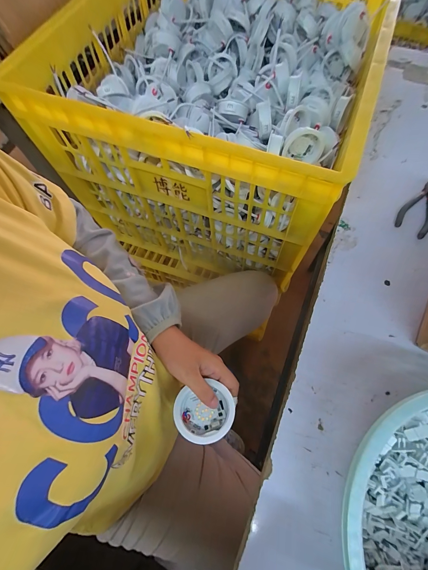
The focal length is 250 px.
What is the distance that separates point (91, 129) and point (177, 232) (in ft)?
0.910

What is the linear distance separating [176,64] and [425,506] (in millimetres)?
940

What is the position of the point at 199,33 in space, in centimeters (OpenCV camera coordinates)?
(-3.5, -65.1, 73.8)

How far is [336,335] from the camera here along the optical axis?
331 mm

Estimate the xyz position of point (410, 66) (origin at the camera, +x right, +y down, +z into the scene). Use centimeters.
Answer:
(43.1, -47.1, 57.8)

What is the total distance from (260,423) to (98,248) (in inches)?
35.27

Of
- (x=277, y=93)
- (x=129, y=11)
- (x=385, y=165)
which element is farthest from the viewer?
(x=129, y=11)

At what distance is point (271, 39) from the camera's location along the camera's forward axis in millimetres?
743

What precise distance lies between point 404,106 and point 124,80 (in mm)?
644

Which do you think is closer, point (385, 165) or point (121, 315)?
point (121, 315)

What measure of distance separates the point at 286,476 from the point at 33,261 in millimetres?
324

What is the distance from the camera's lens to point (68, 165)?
0.620m

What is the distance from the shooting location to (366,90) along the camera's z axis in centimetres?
45.3

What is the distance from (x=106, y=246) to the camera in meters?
0.346

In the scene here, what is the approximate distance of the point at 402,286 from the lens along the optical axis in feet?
1.170

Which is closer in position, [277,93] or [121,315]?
[121,315]

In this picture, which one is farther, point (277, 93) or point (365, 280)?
point (277, 93)

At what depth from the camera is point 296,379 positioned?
12.21 inches

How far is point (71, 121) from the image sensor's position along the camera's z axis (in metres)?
0.491

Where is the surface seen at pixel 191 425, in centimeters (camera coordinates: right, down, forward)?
(-2.7, 17.7, 30.3)

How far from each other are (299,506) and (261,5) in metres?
1.060

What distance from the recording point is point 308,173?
0.373 meters

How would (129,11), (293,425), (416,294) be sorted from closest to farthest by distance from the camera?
(293,425), (416,294), (129,11)
